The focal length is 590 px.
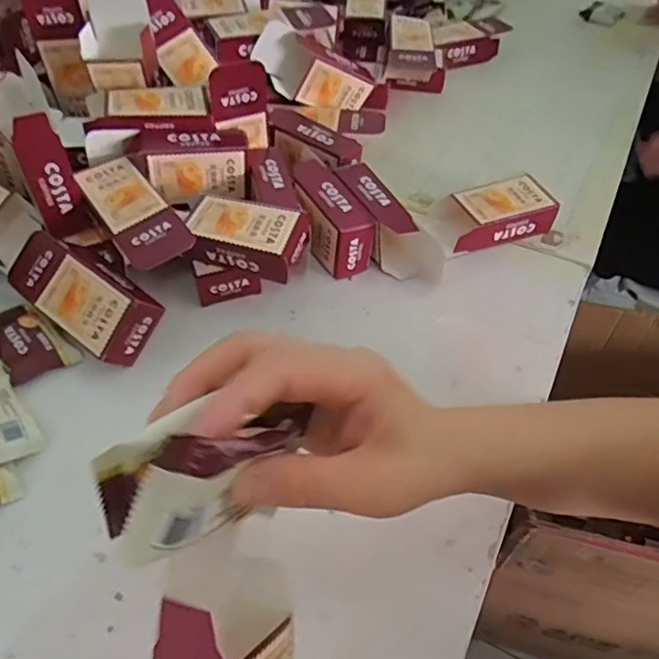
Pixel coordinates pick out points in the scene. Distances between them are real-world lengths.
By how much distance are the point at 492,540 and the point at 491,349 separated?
0.165 m

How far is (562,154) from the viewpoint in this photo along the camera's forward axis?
2.993ft

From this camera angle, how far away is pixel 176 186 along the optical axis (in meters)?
0.551

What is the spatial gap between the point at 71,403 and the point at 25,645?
16.5 cm

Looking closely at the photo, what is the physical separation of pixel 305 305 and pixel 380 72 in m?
0.382

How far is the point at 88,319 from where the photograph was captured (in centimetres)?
46.0

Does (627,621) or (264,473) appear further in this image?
(627,621)

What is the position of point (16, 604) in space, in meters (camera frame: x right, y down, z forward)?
(-0.191, 0.168, 0.361)

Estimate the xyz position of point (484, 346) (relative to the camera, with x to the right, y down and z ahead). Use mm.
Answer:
(131, 14, 500)

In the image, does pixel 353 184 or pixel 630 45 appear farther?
pixel 630 45

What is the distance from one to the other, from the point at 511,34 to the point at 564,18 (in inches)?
7.07

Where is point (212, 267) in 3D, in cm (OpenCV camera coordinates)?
(-10.0, -5.3, 50.6)

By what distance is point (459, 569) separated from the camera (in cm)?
38.0

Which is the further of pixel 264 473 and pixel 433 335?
pixel 433 335

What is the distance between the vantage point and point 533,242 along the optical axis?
1.930ft

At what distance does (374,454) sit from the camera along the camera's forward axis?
0.227 metres

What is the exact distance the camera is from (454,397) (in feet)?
1.565

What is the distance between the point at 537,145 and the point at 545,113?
2.27 inches

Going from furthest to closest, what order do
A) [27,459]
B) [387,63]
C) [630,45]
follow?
1. [630,45]
2. [387,63]
3. [27,459]

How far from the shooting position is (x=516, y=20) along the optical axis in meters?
0.909

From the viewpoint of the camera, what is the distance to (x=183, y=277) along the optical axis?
0.540 m

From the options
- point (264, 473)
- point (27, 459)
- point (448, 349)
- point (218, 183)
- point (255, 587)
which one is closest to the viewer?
point (264, 473)

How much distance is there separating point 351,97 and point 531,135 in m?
0.372
